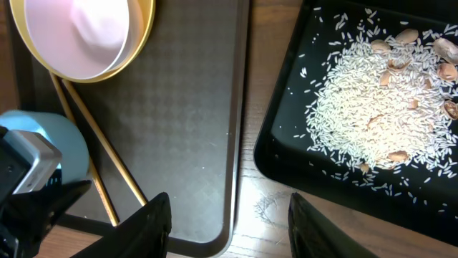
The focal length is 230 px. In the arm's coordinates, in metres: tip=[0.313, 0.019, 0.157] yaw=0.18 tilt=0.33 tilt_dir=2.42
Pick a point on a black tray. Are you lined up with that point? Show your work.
Black tray: at (283, 158)
Where the gripper would land: (256, 141)
Offset right in the image ≈ 0.028 m
Offset up in the image ≈ -0.025 m
Image right, in the arm's axes = (cos(yaw), sin(yaw)) = (cos(0.18), sin(0.18)) = (0.984, 0.179)
Image up, in the arm's axes = (-sin(yaw), cos(yaw)) = (-0.179, 0.984)
Move = offset right × image right + offset up × image up = 0.028 × (0.984, 0.179) + (-0.025) × (-0.179, 0.984) = (0.032, -0.020) m
New position = tip + move = (0.313, 0.019) + (0.032, -0.020) = (0.345, -0.001) m
Length of the move = √(0.032² + (-0.020)²) = 0.038 m
Lined up (within 0.02 m)? 0.038 ≥ 0.02, so no
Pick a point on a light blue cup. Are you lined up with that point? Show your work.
Light blue cup: at (48, 124)
Where the gripper would land: (256, 141)
Offset right in the image ≈ -0.231 m
Offset up in the image ≈ 0.010 m
Image right, in the arm's axes = (cos(yaw), sin(yaw)) = (cos(0.18), sin(0.18)) = (0.984, 0.179)
Image up, in the arm's axes = (-sin(yaw), cos(yaw)) = (-0.179, 0.984)
Move = offset right × image right + offset up × image up = -0.231 × (0.984, 0.179) + 0.010 × (-0.179, 0.984) = (-0.229, -0.032) m
New position = tip + move = (0.313, 0.019) + (-0.229, -0.032) = (0.084, -0.013) m
Length of the move = √((-0.229)² + (-0.032)²) = 0.231 m
Lined up (within 0.02 m)? 0.231 ≥ 0.02, so no
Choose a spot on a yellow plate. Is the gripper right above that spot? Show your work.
Yellow plate: at (18, 11)
Where the gripper would land: (256, 141)
Offset right in the image ≈ -0.284 m
Offset up in the image ≈ 0.138 m
Image right, in the arm's axes = (cos(yaw), sin(yaw)) = (cos(0.18), sin(0.18)) = (0.984, 0.179)
Image up, in the arm's axes = (-sin(yaw), cos(yaw)) = (-0.179, 0.984)
Move = offset right × image right + offset up × image up = -0.284 × (0.984, 0.179) + 0.138 × (-0.179, 0.984) = (-0.304, 0.085) m
New position = tip + move = (0.313, 0.019) + (-0.304, 0.085) = (0.009, 0.104) m
Length of the move = √((-0.304)² + 0.085²) = 0.316 m
Lined up (within 0.02 m)? 0.316 ≥ 0.02, so no
